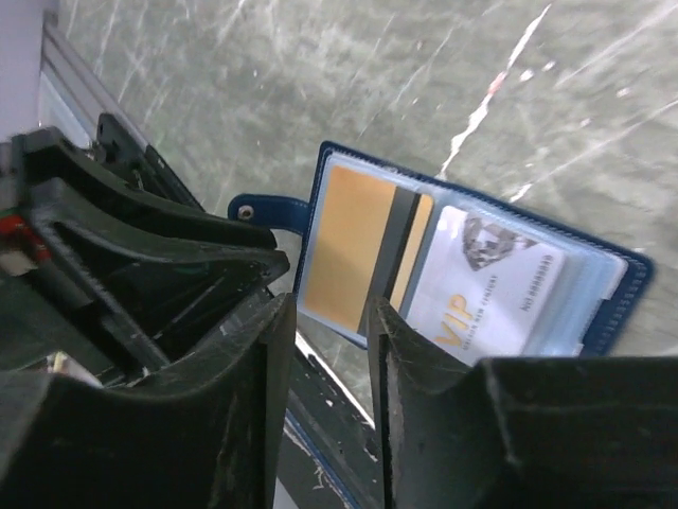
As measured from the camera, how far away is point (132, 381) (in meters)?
0.188

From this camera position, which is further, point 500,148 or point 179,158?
point 179,158

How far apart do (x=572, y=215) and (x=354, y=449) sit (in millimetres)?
191

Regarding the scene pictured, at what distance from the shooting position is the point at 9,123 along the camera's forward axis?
54.7 centimetres

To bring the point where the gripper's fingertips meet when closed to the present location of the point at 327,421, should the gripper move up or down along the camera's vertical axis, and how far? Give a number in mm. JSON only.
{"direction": "down", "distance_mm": 96}

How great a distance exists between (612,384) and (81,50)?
0.563 m

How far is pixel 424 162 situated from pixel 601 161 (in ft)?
0.249

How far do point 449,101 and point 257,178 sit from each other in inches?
5.76

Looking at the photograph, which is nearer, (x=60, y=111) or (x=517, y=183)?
(x=517, y=183)

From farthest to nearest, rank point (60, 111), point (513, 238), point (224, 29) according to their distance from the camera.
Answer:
point (60, 111) > point (224, 29) > point (513, 238)

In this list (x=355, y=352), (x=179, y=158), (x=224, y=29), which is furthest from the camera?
(x=179, y=158)

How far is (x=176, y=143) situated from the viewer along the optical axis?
1.142ft

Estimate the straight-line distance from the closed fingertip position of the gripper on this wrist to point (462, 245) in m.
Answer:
0.065

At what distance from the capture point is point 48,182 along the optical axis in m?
0.145

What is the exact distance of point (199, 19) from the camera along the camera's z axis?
0.992 ft

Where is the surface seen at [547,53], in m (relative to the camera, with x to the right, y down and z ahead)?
(0.079, -0.078, 0.162)

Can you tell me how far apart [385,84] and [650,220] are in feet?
0.434

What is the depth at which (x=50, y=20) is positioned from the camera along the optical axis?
48.5 cm

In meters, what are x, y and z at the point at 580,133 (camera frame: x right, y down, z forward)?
(0.090, -0.046, 0.159)

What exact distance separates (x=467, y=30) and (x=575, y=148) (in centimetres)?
7.0

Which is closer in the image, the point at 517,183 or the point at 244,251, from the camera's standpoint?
the point at 517,183

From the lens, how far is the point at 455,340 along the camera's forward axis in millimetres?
191

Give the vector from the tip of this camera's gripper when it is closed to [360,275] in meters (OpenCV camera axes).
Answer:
(0.010, -0.004, 0.070)

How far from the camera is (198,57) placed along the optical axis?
1.019 ft

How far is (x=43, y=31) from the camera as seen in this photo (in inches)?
19.69

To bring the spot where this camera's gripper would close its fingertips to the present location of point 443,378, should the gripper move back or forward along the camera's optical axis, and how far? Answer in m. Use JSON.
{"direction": "back", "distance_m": 0.117}

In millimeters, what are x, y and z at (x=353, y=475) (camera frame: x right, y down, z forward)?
(4, 144, 267)
